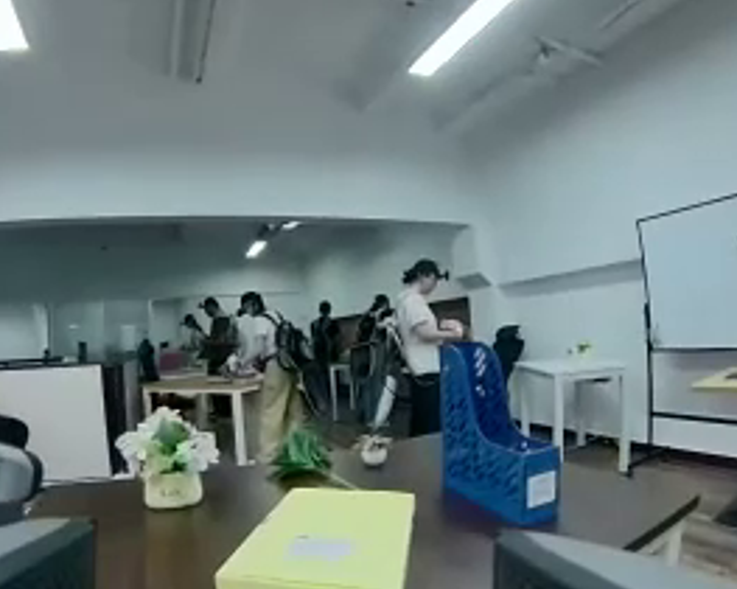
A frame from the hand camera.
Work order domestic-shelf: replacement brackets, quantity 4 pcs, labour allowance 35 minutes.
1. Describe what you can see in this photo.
This is an indoor room with pale walls and bright ceiling lights, seen from just above a dark table. Flowers in a small pot, a yellow box-like item and a blue file holder sit on the table. Several people are standing around in the background, near some other tables.
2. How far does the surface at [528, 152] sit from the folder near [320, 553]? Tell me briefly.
I'd say 3.96 meters.
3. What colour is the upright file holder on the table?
The file holder is blue.
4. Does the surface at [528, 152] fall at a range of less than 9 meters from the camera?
yes
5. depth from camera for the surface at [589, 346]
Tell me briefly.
The surface at [589, 346] sits about 3.18 meters away.
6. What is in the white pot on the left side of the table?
It holds a bunch of white flowers with green leaves.
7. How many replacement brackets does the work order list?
4 pcs
